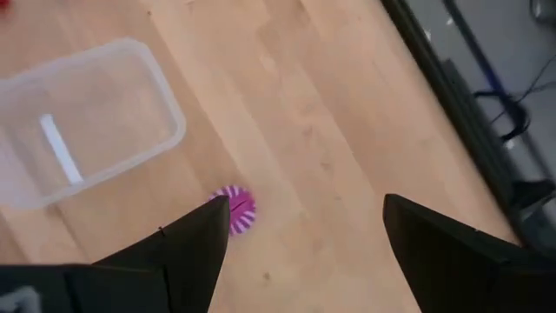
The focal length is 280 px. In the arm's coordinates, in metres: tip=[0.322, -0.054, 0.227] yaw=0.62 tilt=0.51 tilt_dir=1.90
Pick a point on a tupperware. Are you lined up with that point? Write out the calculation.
Tupperware: pixel (82, 123)
Spot straight below the gripper: (256, 197)
Gap right in the image ≈ -0.198 m
Gap up in the image ≈ 0.082 m
Image right, in the arm's axes = (cos(yaw), sin(yaw)) = (cos(0.62), sin(0.62)) = (0.814, 0.581)
Image up, in the arm's axes = (-sin(yaw), cos(yaw)) = (-0.581, 0.814)
Move = gap right × image right + gap up × image up = -0.198 × (0.814, 0.581) + 0.082 × (-0.581, 0.814) = (-0.209, -0.048) m
Target = tip + move = (0.322, -0.054) + (-0.209, -0.048) = (0.113, -0.102) m
Distance to move = √((-0.209)² + (-0.048)²) = 0.214 m
Lined up (within 0.02 m)? 0.214 ≥ 0.02, so no
